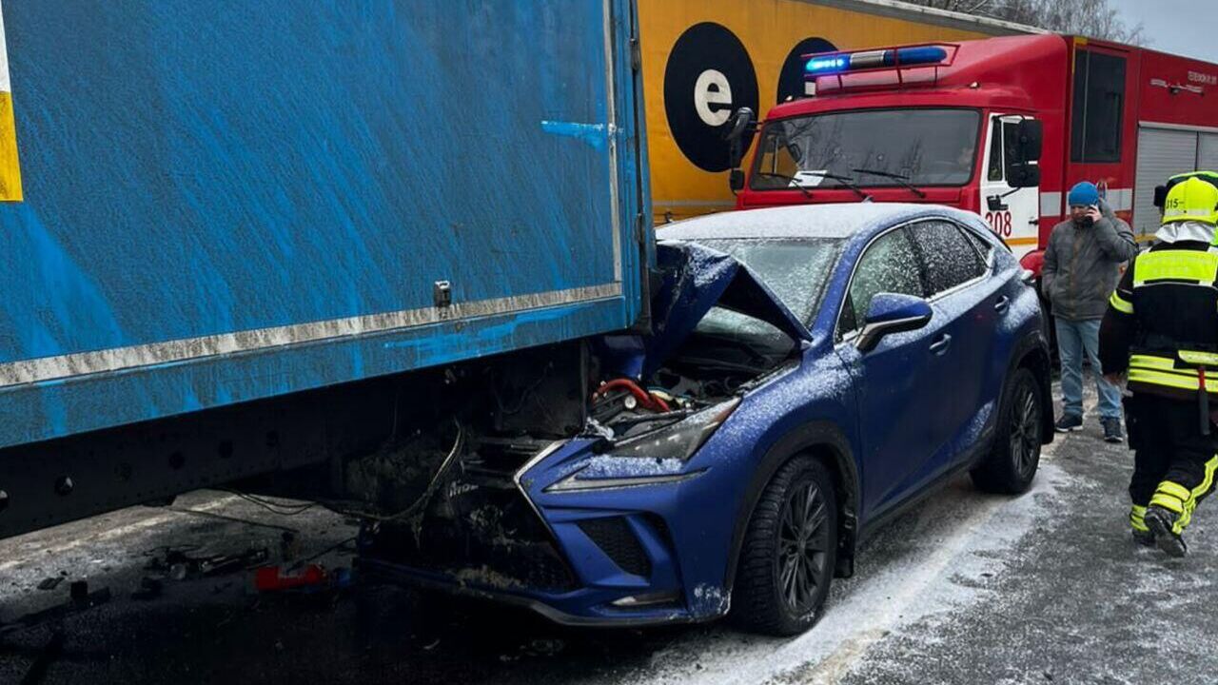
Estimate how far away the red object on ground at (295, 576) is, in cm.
466.4
